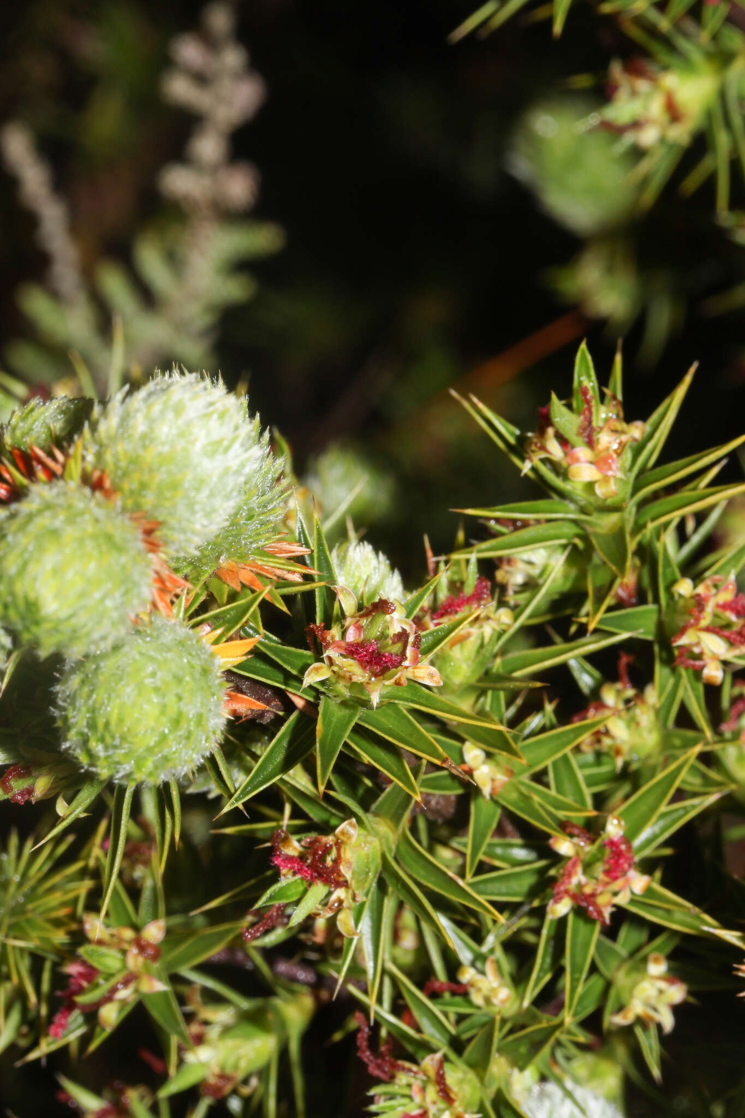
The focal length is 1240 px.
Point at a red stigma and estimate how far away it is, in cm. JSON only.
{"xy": [370, 1058], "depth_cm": 10.0}
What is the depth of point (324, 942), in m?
0.105
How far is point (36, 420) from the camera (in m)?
0.092
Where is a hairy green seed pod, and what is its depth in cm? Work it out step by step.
Location: (177, 455)
Endpoints: (136, 392), (224, 524)
Size in the image = sqrt((224 - 136)^2 + (524 - 392)^2) = 159 px
Physical size ≈ 1.1 cm
Depth = focal length * physical size / size in the image = 1240 * 1.1 / 159 = 8.6 cm
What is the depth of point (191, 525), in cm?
8.4
